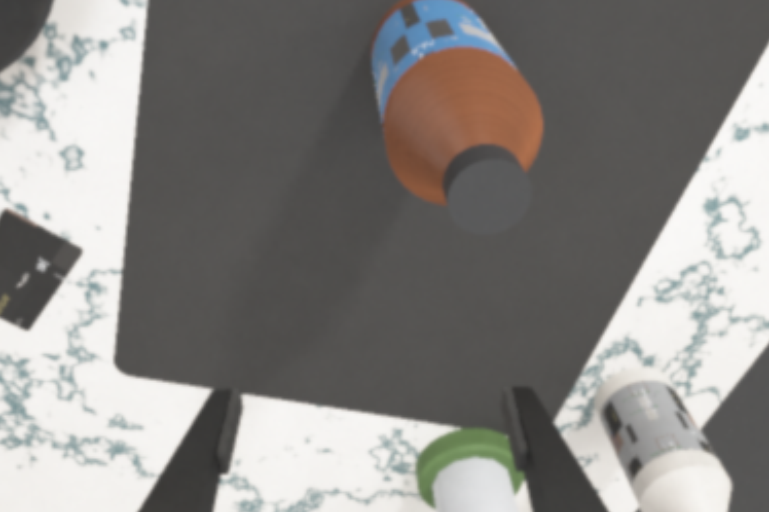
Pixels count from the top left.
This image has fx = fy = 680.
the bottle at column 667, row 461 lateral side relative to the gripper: right
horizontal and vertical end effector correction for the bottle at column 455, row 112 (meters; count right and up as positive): 0.03, 0.03
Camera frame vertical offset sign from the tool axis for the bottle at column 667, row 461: down
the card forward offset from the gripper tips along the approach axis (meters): 0.26
